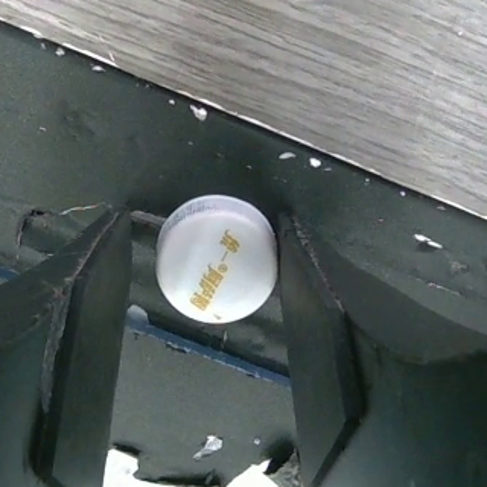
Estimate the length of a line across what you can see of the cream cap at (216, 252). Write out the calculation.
Real size ≈ 3.0 cm
Endpoints: (216, 195), (216, 324)
Size in pixels = 324 - 195 = 129 px
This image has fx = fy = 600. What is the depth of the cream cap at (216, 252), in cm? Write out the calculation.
Distance from the camera = focal length * real size / size in pixels = 600 * 3.0 / 129 = 14.0 cm
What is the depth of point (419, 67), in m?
0.14
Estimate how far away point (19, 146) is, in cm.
14.9
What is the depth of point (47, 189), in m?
0.15
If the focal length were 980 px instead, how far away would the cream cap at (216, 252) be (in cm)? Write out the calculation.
Distance from the camera = focal length * real size / size in pixels = 980 * 3.0 / 129 = 22.8 cm
